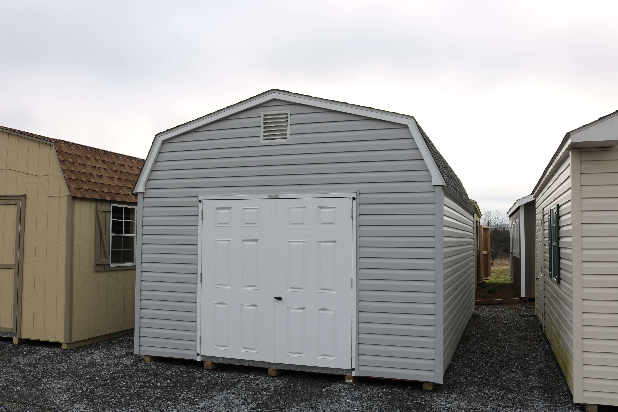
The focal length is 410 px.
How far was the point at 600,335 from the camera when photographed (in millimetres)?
3955

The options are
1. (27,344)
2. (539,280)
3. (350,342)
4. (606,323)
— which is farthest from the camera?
(539,280)

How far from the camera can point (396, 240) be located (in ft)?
15.5

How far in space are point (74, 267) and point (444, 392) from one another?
5648 mm

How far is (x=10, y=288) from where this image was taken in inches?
267

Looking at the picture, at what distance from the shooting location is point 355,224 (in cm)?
486

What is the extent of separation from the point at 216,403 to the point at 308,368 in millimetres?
1171

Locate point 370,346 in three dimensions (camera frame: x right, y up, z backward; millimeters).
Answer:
(703, -1621, -4711)

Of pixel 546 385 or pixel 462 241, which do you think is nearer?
pixel 546 385

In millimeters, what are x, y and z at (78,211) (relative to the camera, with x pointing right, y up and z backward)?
(-3700, -87, -6566)

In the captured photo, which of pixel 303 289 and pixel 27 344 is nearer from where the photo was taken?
pixel 303 289

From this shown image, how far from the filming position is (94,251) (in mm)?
6824

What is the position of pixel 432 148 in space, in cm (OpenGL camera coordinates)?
(175, 81, -579)

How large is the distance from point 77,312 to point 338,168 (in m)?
4.78

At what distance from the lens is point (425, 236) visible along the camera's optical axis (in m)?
4.63

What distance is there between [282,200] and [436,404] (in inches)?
111

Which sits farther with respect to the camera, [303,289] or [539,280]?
[539,280]

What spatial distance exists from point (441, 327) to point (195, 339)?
3.11 m

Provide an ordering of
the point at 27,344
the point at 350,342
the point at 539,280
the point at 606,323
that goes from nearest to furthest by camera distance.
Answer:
1. the point at 606,323
2. the point at 350,342
3. the point at 27,344
4. the point at 539,280

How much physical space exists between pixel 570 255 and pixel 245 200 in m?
3.75

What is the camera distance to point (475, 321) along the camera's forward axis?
8891 millimetres

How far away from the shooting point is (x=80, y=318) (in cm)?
653

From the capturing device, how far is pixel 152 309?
18.5 feet
